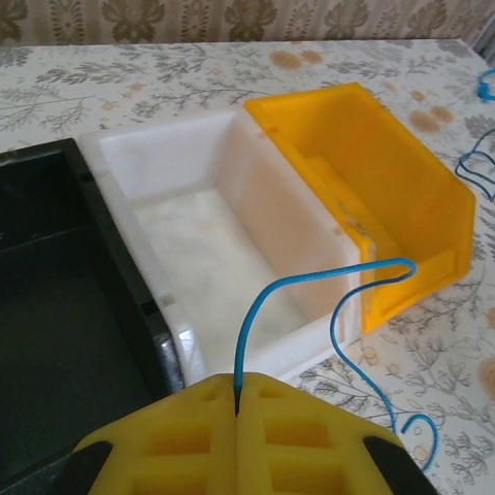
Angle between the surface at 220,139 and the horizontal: 89°
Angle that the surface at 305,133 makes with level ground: 90°
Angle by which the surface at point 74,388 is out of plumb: 90°
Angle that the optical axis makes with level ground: 54°
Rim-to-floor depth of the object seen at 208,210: 3.1 inches
